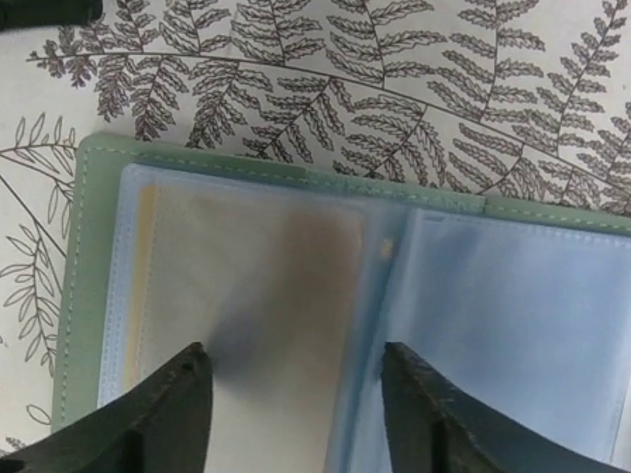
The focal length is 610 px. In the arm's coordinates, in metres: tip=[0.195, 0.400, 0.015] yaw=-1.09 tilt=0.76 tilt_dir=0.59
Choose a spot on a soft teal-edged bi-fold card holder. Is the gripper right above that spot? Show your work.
Soft teal-edged bi-fold card holder: pixel (292, 265)
Going straight down, the gripper lands at: (301, 348)
Gap right in the image ~ -0.002 m
Gap up in the image ~ 0.022 m
Image right, in the arm's axes = (cos(yaw), sin(yaw)) = (cos(-1.09), sin(-1.09)) = (0.462, -0.887)
Image up, in the arm's axes = (-sin(yaw), cos(yaw)) = (0.887, 0.462)
Move = gap right * image right + gap up * image up = -0.002 * (0.462, -0.887) + 0.022 * (0.887, 0.462) = (0.019, 0.012) m
Goal = tip + move = (0.195, 0.400) + (0.019, 0.012) = (0.214, 0.412) m
Length of the move = sqrt(0.019**2 + 0.012**2) = 0.022 m
Lined up (within 0.02 m)? 0.022 >= 0.02, so no
